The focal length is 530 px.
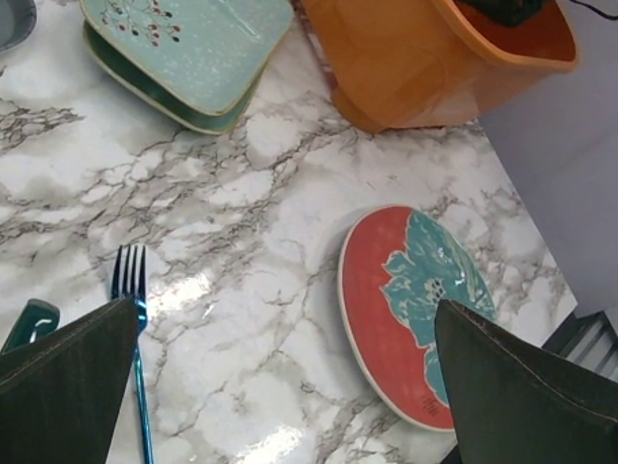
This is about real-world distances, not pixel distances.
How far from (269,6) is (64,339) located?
474 millimetres

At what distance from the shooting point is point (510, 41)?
65.8 centimetres

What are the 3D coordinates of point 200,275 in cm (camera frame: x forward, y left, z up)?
(39.4, 8.1, -3.2)

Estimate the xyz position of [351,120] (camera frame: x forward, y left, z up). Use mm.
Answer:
(573, -45, 119)

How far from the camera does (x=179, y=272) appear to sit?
0.385 metres

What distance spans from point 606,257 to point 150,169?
0.629 m

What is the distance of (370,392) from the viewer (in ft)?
1.473

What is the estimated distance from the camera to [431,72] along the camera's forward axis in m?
0.489

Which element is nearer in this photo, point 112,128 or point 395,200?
point 112,128

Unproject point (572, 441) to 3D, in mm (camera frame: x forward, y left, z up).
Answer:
(73, -37, -29)

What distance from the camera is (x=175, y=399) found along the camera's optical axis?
34.7 centimetres

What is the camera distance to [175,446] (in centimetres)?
33.5

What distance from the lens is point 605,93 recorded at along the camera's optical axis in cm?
68.3

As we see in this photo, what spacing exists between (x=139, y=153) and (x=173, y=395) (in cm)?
18.0

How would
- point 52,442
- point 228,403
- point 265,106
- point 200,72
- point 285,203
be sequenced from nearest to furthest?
point 52,442
point 228,403
point 200,72
point 285,203
point 265,106

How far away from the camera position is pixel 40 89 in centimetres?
37.4

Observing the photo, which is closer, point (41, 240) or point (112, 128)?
point (41, 240)

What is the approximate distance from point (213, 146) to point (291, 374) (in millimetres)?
198

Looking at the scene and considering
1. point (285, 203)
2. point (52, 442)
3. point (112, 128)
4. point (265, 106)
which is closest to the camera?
point (52, 442)

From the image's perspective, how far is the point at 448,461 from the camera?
0.474 meters

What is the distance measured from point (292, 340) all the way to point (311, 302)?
41 millimetres

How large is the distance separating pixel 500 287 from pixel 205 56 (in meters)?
0.423

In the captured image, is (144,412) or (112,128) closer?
(144,412)
